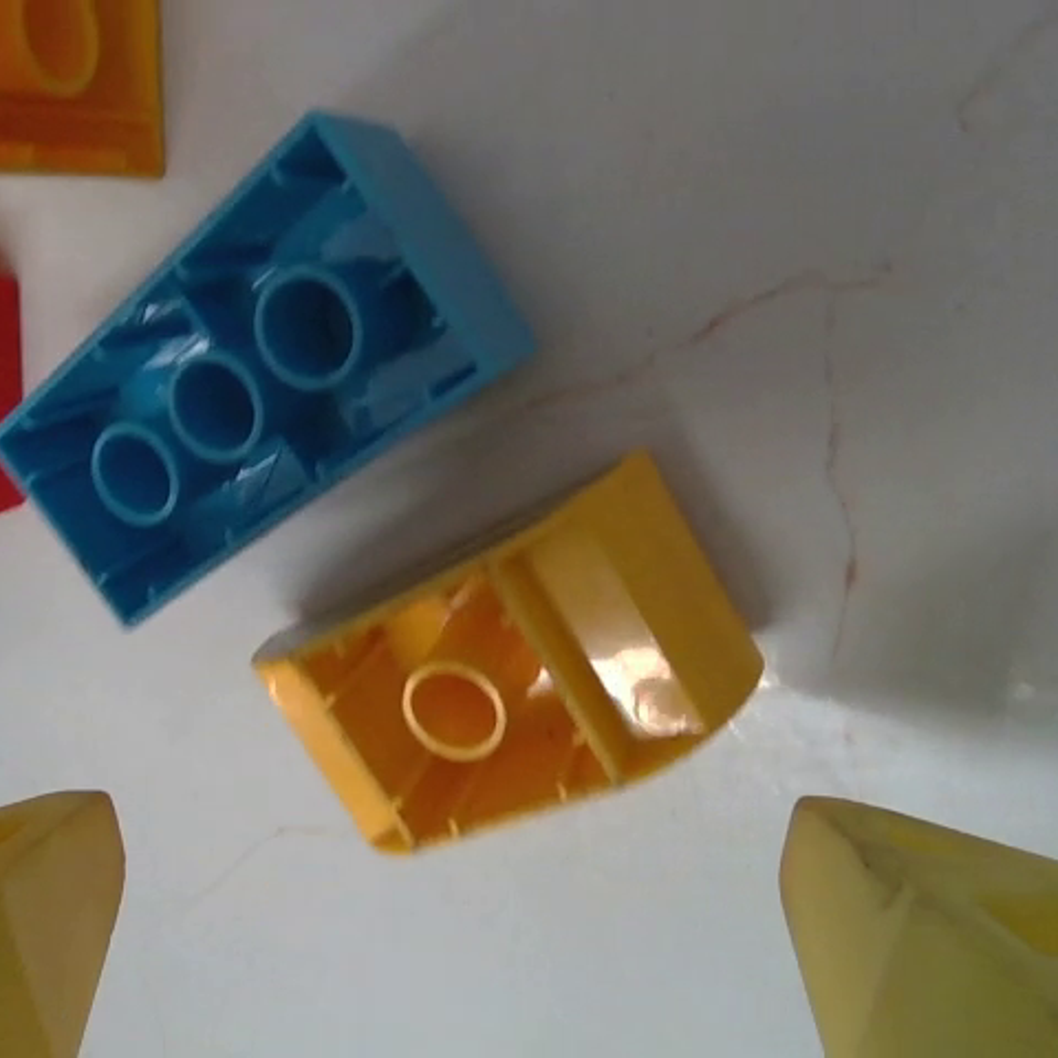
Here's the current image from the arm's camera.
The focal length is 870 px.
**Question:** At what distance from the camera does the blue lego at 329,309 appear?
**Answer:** about 100 mm

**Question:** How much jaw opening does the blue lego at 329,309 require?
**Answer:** about 30 mm

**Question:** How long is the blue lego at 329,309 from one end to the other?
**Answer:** about 65 mm

